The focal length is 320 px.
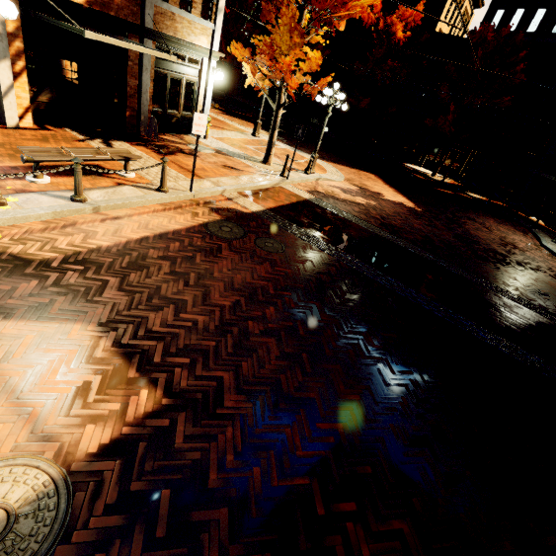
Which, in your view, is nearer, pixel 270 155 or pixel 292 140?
pixel 270 155

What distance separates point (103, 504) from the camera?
110 inches

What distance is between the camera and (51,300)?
447 cm

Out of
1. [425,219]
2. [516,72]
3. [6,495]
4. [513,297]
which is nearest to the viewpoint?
[6,495]

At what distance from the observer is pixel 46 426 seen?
125 inches

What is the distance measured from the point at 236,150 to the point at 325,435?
12937 millimetres

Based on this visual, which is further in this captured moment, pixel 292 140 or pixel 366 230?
pixel 292 140

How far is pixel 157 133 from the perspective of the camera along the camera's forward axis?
11.7 metres

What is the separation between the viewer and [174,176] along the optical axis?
9276mm

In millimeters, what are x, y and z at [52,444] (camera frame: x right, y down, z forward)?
(-2076, 1538, 3064)

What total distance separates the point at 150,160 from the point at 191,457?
910 centimetres

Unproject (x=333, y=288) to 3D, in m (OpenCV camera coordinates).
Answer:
(1.19, 0.22, 6.67)

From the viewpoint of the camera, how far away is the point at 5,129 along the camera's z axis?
8.83m

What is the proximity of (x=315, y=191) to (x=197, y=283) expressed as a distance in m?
8.32

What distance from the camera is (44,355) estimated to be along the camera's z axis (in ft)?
12.4

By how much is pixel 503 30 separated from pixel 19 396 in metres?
27.4

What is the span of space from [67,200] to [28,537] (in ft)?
19.1

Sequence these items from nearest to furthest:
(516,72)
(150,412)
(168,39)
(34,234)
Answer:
(150,412) < (34,234) < (168,39) < (516,72)

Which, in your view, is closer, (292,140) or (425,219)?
(425,219)

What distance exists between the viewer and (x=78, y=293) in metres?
4.70

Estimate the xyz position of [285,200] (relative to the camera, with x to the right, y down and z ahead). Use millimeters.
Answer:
(286, -2610, 10553)

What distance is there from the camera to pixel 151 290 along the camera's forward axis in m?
5.15

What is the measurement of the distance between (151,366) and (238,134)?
15990 mm
